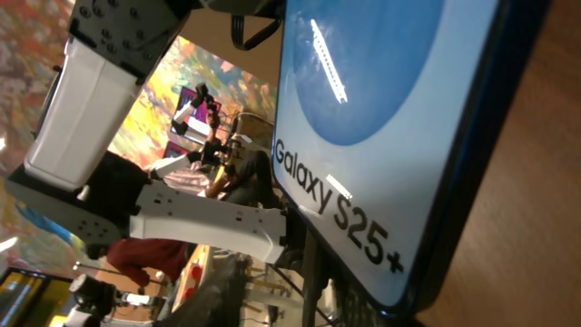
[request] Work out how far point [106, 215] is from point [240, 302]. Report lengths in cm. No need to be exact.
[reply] 31 cm.
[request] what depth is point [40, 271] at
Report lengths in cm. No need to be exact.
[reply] 377 cm.
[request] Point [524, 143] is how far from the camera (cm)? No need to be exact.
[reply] 33 cm.
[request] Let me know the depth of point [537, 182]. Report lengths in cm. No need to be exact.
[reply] 30 cm.
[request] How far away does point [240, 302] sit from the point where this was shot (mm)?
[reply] 96 mm.
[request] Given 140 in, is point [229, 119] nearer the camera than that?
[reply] Yes.
